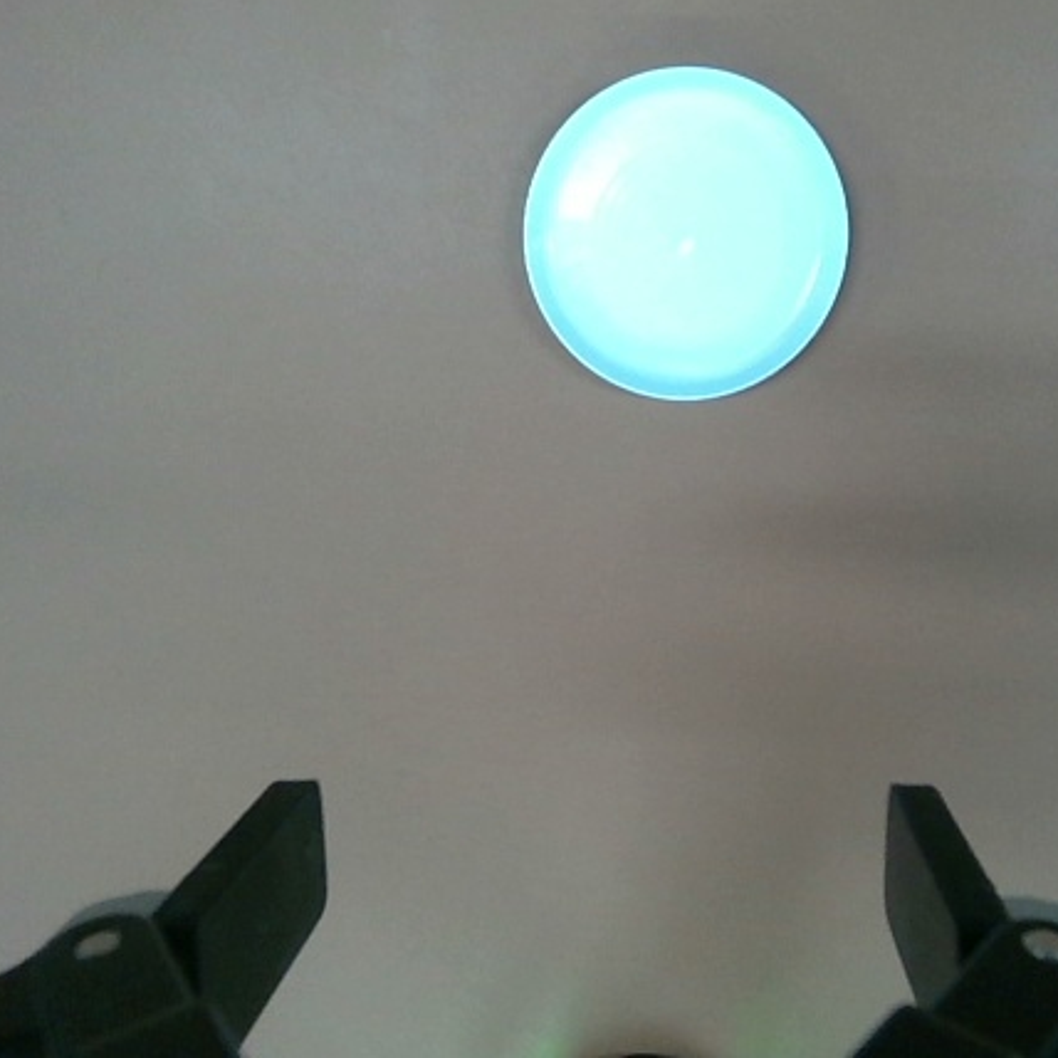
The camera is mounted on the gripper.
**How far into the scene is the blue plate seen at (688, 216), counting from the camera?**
approximately 21.8 inches

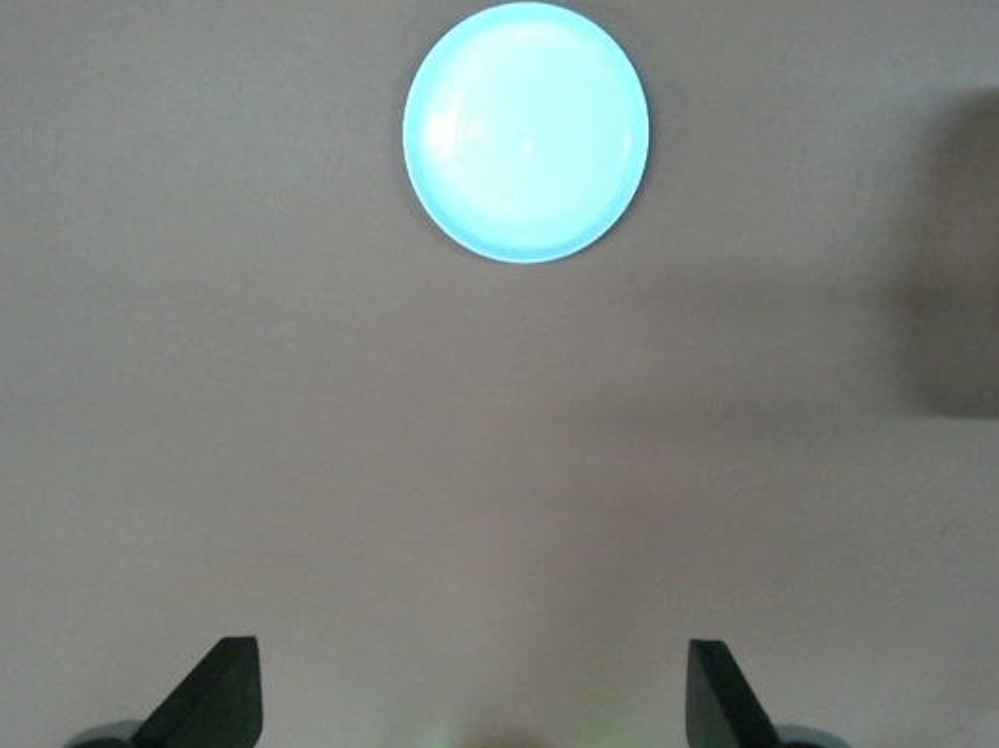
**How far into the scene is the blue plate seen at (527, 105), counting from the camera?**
approximately 21.6 inches

